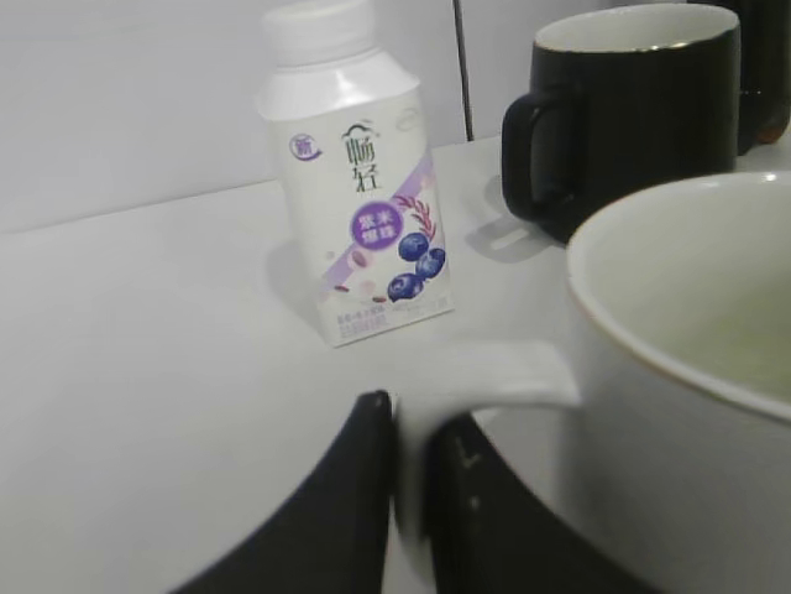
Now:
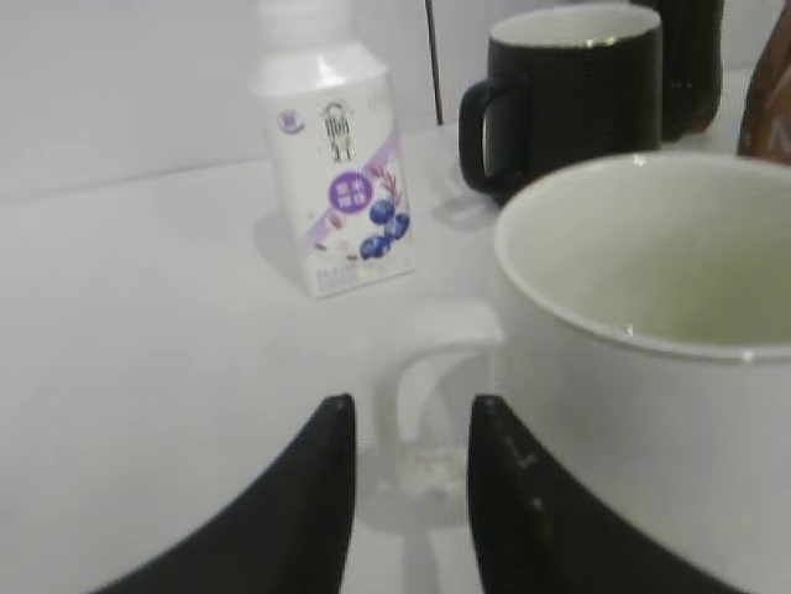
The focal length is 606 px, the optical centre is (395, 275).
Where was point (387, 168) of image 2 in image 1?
[419, 197]
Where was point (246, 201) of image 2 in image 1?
[261, 228]
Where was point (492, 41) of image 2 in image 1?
[537, 48]
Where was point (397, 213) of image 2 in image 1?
[431, 248]
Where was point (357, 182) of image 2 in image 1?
[384, 214]
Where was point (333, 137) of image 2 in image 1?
[355, 164]
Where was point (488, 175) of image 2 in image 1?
[536, 198]
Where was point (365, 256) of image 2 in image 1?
[393, 298]
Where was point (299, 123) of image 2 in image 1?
[315, 148]
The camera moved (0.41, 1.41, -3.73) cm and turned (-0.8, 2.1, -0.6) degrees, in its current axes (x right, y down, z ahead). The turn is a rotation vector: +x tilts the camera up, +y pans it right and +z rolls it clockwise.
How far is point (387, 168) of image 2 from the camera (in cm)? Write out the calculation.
Same point in image 1: (419, 197)
Lens distortion: small
Corrected for the turn = (419, 197) rotated by (0.8, -2.1, 0.6) degrees = (398, 189)
Shift in y = 189 - 168 = 21 px
Pixels from centre = 189 - 275 = -86 px
Depth = (focal length * move down - pixels from centre * move ahead) / shift = (606 * 1.41 - (-86) * (-3.73)) / 21 = (854.46 - 320.78) / 21 = 533.68 / 21 = 25.4 cm
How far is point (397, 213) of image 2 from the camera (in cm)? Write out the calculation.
Same point in image 1: (431, 248)
Lens distortion: small
Corrected for the turn = (431, 248) rotated by (0.8, -2.1, 0.6) degrees = (409, 240)
Shift in y = 240 - 213 = 27 px
Pixels from centre = 240 - 275 = -35 px
Depth = (focal length * move down - pixels from centre * move ahead) / shift = (606 * 1.41 - (-35) * (-3.73)) / 27 = (854.46 - 130.55) / 27 = 723.91 / 27 = 26.8 cm
